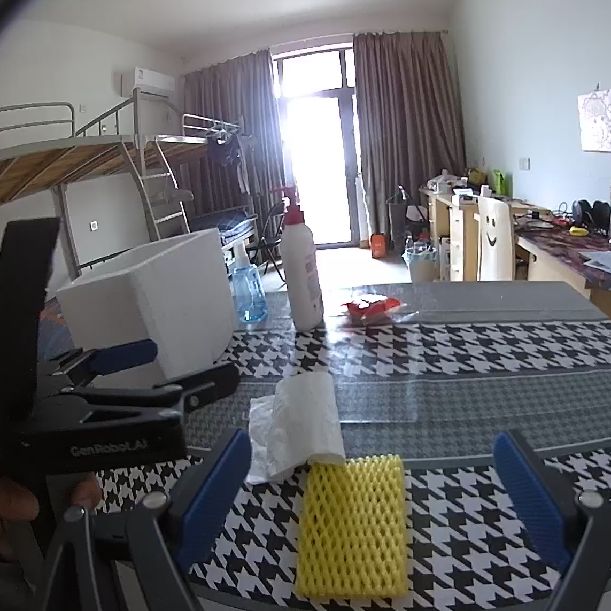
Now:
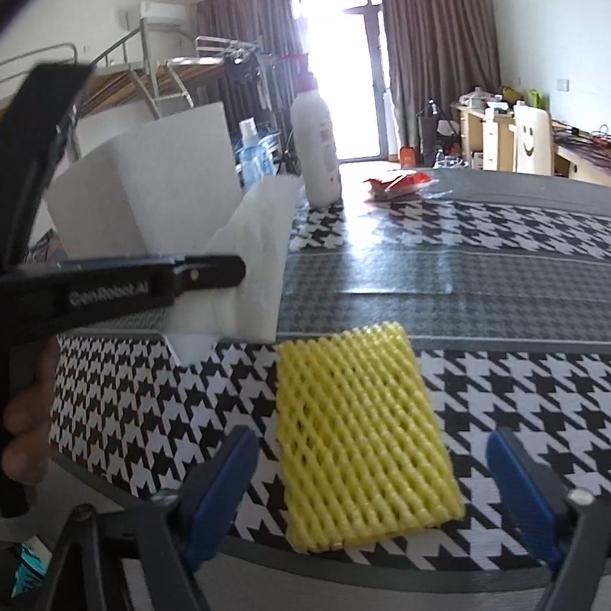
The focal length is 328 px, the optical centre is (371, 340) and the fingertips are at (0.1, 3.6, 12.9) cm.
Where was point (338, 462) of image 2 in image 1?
[335, 548]
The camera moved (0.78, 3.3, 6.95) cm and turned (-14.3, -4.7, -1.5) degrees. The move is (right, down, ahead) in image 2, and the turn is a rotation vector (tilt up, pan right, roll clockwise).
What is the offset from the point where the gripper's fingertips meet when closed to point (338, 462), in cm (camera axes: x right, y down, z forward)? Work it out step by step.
In image 1: (335, 548)
Lens distortion: too large to triangulate
Depth ~ 12.6 cm
Right of the camera ~ -1.4 cm
Down from the camera ~ 4.9 cm
Offset = (right, down, depth) - fingertips = (-1.4, 4.9, 12.6) - (0.1, 3.6, 12.9) = (-1.5, 1.3, -0.3) cm
Would the fingertips close on that exact spot? maybe
